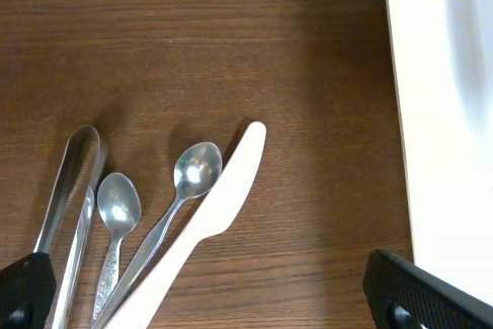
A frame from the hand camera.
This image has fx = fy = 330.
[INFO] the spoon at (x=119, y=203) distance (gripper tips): 11.3 centimeters
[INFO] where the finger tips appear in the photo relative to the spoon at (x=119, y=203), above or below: Below
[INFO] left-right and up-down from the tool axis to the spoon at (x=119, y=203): Left by 5.3 centimeters, down by 4.1 centimeters
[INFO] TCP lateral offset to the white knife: Right by 0.5 centimeters
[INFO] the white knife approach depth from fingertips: 10.0 centimeters
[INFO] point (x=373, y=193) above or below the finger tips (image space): Above
